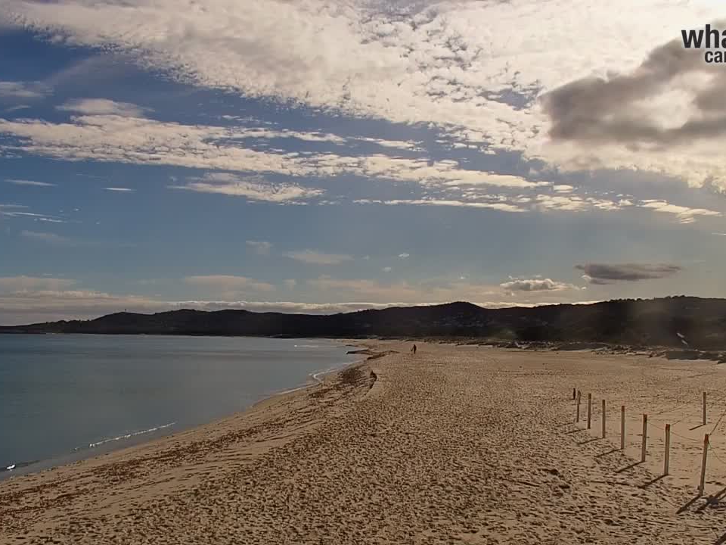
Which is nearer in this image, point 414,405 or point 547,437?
point 547,437

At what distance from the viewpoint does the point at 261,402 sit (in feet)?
109

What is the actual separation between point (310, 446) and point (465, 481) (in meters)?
4.99

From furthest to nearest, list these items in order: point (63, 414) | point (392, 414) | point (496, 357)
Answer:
point (496, 357), point (63, 414), point (392, 414)

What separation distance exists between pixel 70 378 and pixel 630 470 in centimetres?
4672

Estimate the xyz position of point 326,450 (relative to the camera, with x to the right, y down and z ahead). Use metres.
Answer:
(-0.88, 4.24, 15.79)

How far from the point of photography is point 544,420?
815 inches

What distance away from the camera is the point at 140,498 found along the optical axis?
12530 mm

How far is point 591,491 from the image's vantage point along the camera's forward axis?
1214 cm

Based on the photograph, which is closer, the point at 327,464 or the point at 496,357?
the point at 327,464

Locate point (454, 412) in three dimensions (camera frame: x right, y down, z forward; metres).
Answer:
(2.99, 4.64, 22.11)

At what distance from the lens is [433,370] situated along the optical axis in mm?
44564

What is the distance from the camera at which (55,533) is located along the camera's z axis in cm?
1055

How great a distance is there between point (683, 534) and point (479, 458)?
208 inches

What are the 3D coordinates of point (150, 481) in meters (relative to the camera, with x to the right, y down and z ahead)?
(-4.63, 4.56, 14.26)

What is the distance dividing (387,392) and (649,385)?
1299 cm

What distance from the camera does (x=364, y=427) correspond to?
19.1m

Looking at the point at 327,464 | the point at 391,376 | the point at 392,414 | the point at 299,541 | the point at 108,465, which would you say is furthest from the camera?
the point at 391,376

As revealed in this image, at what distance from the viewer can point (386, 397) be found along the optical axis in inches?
1068

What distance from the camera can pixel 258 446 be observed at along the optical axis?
17461 millimetres

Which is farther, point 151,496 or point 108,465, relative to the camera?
point 108,465

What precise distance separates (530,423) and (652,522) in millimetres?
9589

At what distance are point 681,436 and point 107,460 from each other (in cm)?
1574
